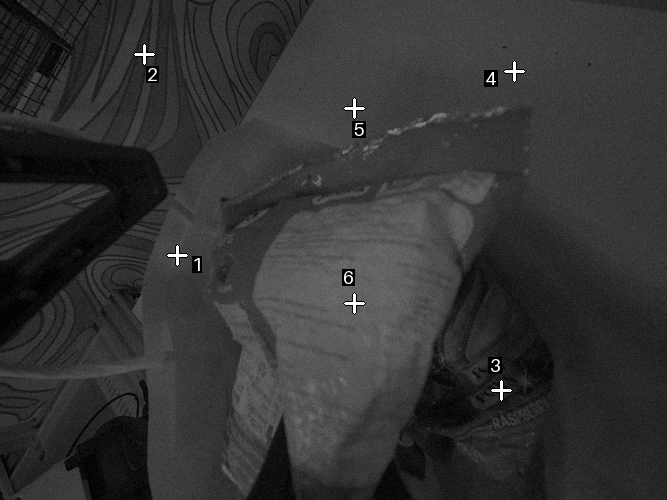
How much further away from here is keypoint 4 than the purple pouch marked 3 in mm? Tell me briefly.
Relative to the camera, keypoint 4 is deeper than the purple pouch marked 3 by 228 mm.

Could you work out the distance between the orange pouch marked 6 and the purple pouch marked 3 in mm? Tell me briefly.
Straight-line distance, the orange pouch marked 6 to the purple pouch marked 3: 126 mm.

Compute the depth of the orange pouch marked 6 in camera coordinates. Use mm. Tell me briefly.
Relative to the camera, the orange pouch marked 6 sits at a depth of 62 mm.

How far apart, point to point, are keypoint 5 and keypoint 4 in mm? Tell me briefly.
Keypoint 5 and keypoint 4 are 214 mm apart.

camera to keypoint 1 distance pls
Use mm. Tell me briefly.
Looking through the camera, keypoint 1 is about 152 mm away.

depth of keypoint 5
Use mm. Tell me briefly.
The camera sees keypoint 5 at a depth of 440 mm.

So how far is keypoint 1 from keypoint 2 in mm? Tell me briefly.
The 3D distance between keypoint 1 and keypoint 2 comes to 426 mm.

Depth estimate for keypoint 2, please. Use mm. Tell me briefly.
The camera is separated from keypoint 2 by 407 mm.

